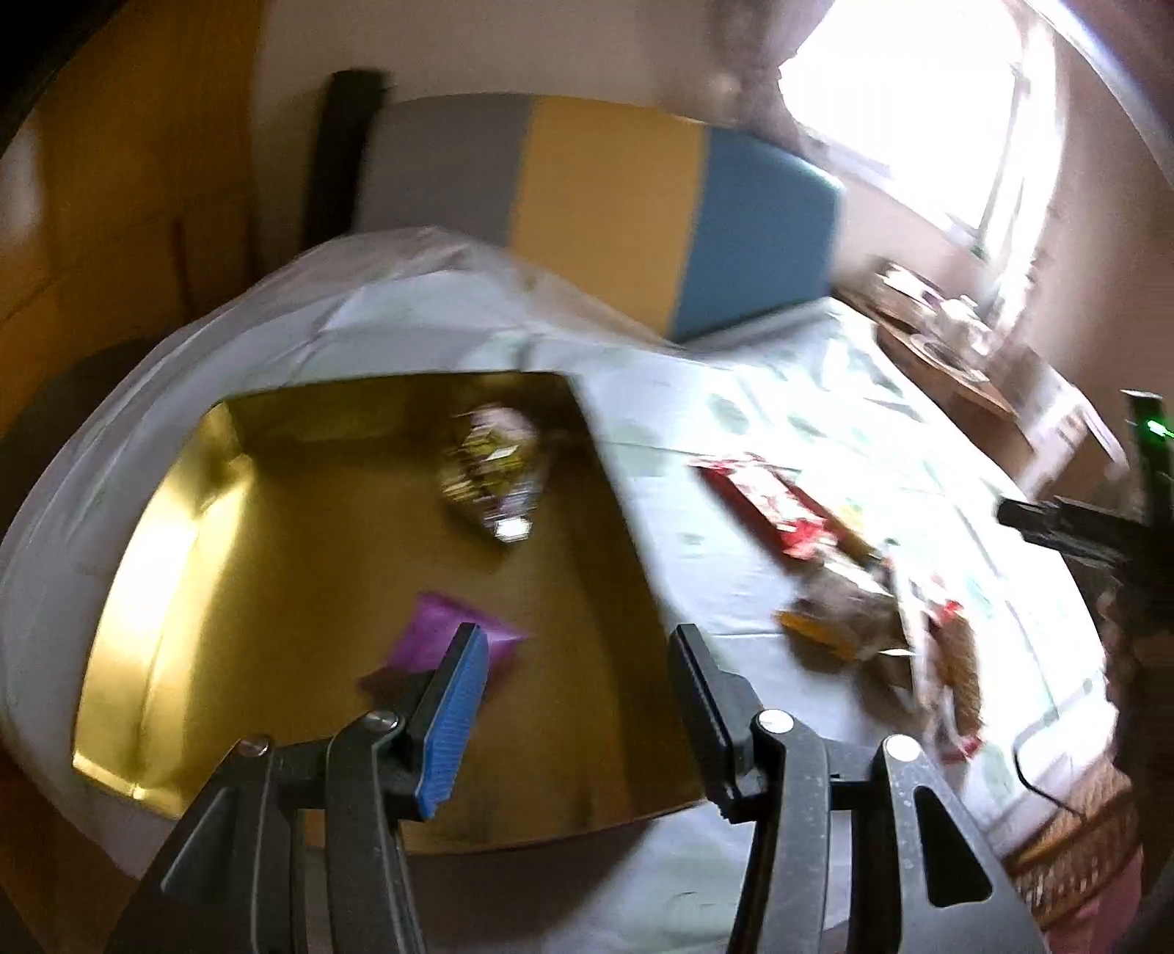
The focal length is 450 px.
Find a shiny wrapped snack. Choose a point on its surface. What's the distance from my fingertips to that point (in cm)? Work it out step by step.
Where the fingertips would meet: pixel (575, 629), depth ≈ 13.1 cm
Shiny wrapped snack: pixel (491, 461), depth ≈ 25.2 cm
Ahead = object depth − fingertip depth = 25.2 − 13.1 = 12.1 cm
Right of the fingertips ≈ -4.8 cm
Down from the fingertips ≈ -6.3 cm
Straight-line distance = √(ahead² + right² + down²) = √(12.1² + (-4.8)² + (-6.3)²) = 14.5 cm
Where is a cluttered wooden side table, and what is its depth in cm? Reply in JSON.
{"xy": [946, 344], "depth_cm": 84.8}
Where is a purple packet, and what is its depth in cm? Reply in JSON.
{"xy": [434, 624], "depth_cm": 18.9}
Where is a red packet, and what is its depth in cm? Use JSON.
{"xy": [763, 500], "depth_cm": 31.7}
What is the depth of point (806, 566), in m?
0.294
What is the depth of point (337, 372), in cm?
36.5
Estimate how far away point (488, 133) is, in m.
0.685
